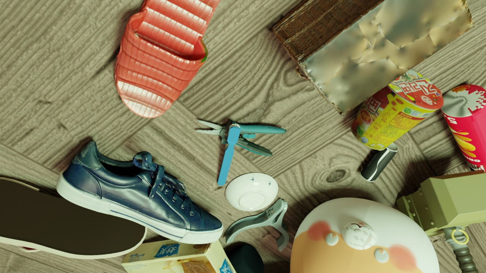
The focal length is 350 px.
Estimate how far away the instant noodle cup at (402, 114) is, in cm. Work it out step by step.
Opposite edges: (356, 138), (432, 83)
Real size across the view ≈ 14.4 cm
Apparent size = √((432 − 356)² + (138 − 83)²) = 94 px
Depth = focal length × real size / apparent size = 350 × 14.4 / 94 = 53.6 cm
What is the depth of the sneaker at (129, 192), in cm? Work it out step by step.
Opposite edges: (62, 171), (223, 230)
Real size across the view ≈ 28.7 cm
Apparent size = √((223 − 62)² + (230 − 171)²) = 171 px
Depth = focal length × real size / apparent size = 350 × 28.7 / 171 = 58.7 cm
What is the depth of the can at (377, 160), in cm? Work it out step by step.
Opposite edges: (393, 143), (365, 179)
Real size across the view ≈ 8.6 cm
Apparent size = √((393 − 365)² + (179 − 143)²) = 46 px
Depth = focal length × real size / apparent size = 350 × 8.6 / 46 = 65.4 cm
